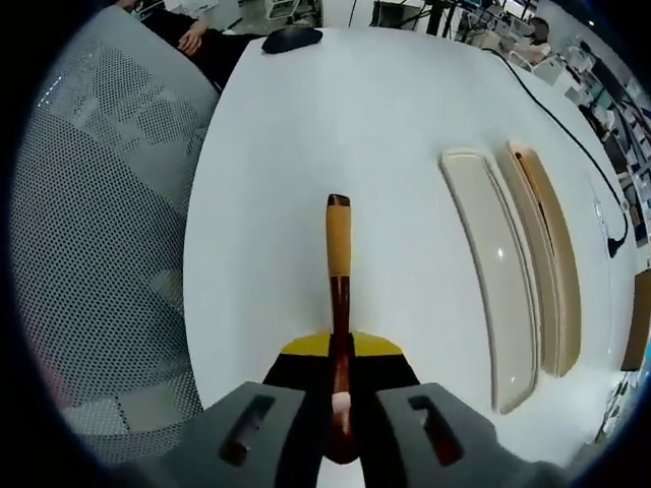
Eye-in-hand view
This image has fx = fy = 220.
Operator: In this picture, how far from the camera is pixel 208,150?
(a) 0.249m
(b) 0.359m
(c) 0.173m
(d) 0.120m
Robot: (c) 0.173m
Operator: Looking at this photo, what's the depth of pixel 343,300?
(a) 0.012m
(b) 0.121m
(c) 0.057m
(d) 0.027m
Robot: (b) 0.121m
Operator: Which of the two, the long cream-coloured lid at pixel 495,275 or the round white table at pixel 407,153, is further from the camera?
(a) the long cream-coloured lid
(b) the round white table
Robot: (b) the round white table
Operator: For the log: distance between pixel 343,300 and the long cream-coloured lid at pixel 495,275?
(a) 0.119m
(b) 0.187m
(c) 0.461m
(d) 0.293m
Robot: (a) 0.119m
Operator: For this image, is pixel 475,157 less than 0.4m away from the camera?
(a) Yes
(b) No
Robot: (a) Yes
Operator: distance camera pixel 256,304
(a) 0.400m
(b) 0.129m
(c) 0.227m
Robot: (b) 0.129m
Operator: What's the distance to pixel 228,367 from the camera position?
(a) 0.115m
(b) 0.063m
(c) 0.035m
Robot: (a) 0.115m
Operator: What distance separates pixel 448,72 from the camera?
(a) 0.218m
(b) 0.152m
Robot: (a) 0.218m
